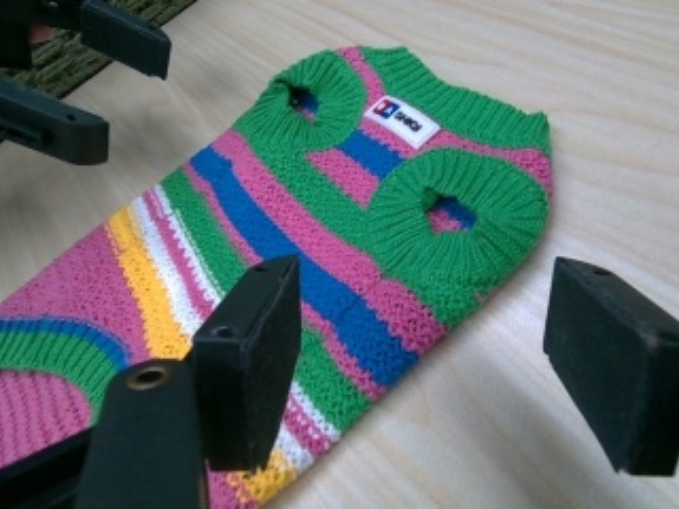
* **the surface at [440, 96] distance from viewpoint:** 199 mm.
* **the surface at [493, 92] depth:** 200 mm.
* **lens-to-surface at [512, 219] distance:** 150 mm.
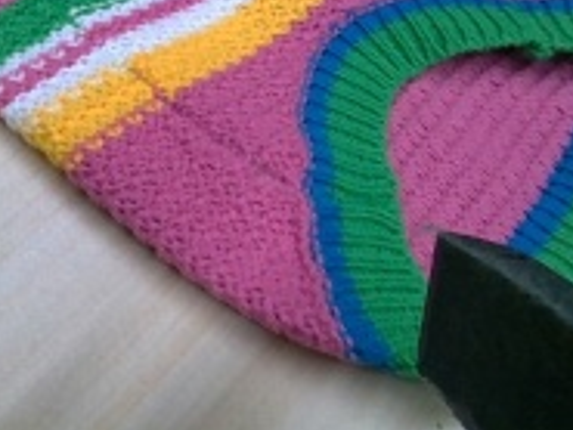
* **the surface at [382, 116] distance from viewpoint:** 176 mm.
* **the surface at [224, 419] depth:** 131 mm.
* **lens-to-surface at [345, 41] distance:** 186 mm.
